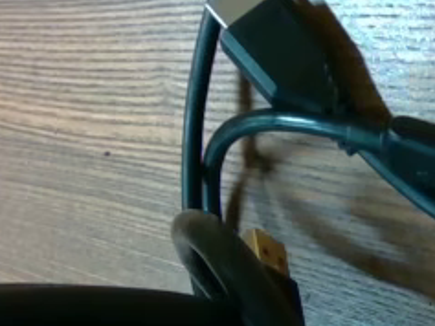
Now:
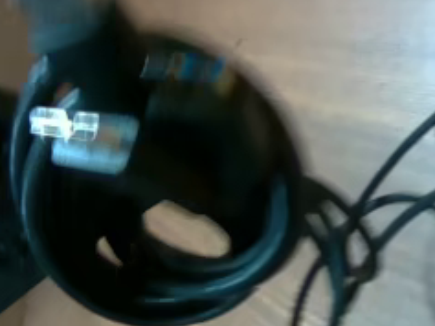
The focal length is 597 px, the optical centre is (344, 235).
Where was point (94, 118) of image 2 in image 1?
moved
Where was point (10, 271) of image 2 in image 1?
moved
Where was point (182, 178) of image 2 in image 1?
moved
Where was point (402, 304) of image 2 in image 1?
out of view
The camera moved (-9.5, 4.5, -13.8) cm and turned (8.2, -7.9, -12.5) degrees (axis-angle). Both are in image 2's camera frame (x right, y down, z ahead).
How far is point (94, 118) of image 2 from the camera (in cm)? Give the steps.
In image 1: it moved, so can't triangulate
Estimated depth ≈ 11.0 cm
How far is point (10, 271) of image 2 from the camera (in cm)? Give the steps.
In image 1: it moved, so can't triangulate
Estimated depth ≈ 16.2 cm
